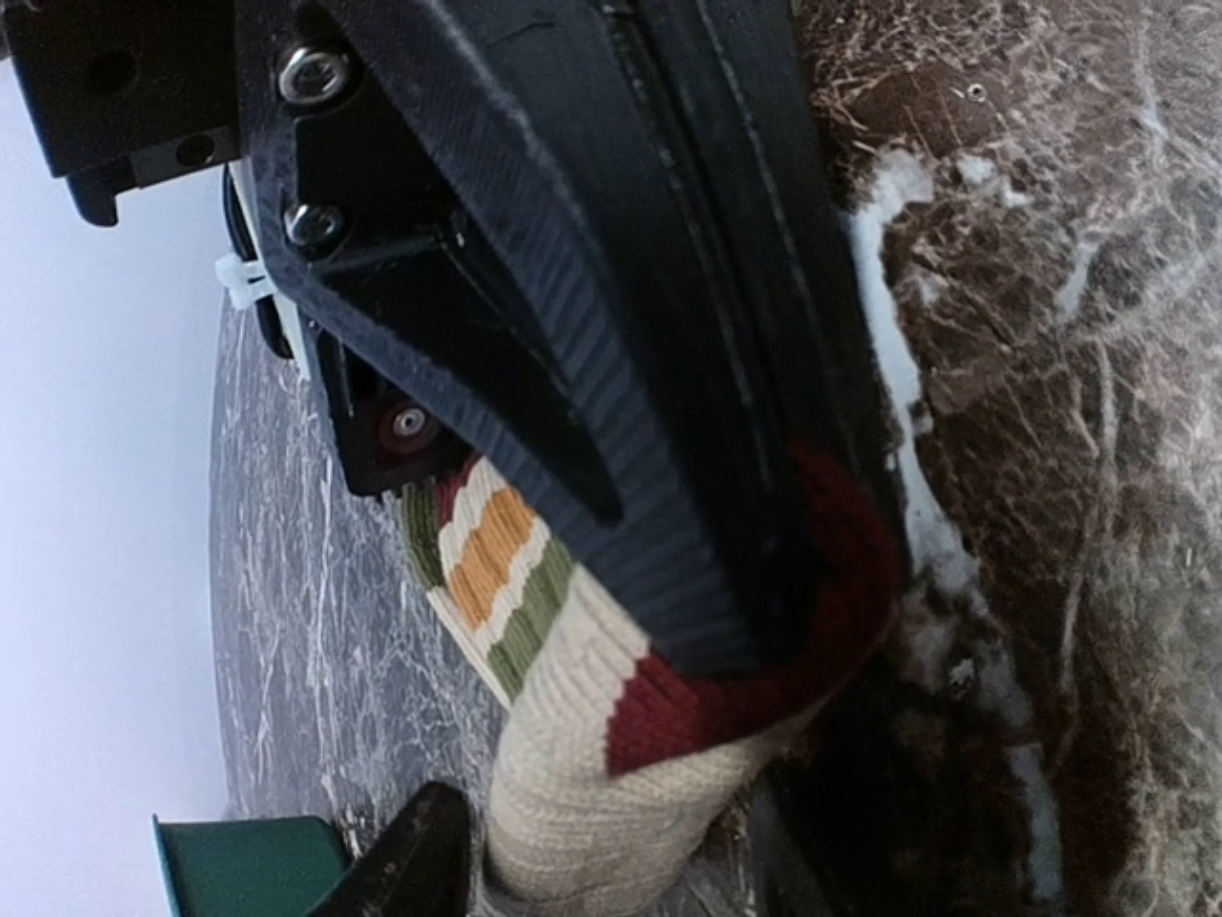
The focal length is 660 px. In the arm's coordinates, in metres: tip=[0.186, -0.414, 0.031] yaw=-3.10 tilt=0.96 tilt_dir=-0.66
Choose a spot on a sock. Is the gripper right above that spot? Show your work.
Sock: at (625, 753)
Spot straight below the gripper: (610, 808)
Offset right in the image ≈ 0.022 m
Offset up in the image ≈ 0.018 m
Image right, in the arm's axes = (cos(yaw), sin(yaw)) = (cos(-3.10), sin(-3.10)) = (-0.999, -0.042)
Image up, in the arm's axes = (-sin(yaw), cos(yaw)) = (0.042, -0.999)
Move = offset right × image right + offset up × image up = 0.022 × (-0.999, -0.042) + 0.018 × (0.042, -0.999) = (-0.021, -0.019) m
Target = tip + move = (0.186, -0.414) + (-0.021, -0.019) = (0.165, -0.433) m
Length of the move = √((-0.021)² + (-0.019)²) = 0.028 m
Lined up (within 0.02 m)? 0.028 ≥ 0.02, so no
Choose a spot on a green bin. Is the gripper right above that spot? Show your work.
Green bin: at (264, 868)
Spot straight below the gripper: (610, 808)
Offset right in the image ≈ -0.196 m
Offset up in the image ≈ -0.096 m
Image right, in the arm's axes = (cos(yaw), sin(yaw)) = (cos(-3.10), sin(-3.10)) = (-0.999, -0.042)
Image up, in the arm's axes = (-sin(yaw), cos(yaw)) = (0.042, -0.999)
Move = offset right × image right + offset up × image up = -0.196 × (-0.999, -0.042) + (-0.096) × (0.042, -0.999) = (0.192, 0.104) m
Target = tip + move = (0.186, -0.414) + (0.192, 0.104) = (0.378, -0.310) m
Length of the move = √(0.192² + 0.104²) = 0.218 m
Lined up (within 0.02 m)? 0.218 ≥ 0.02, so no
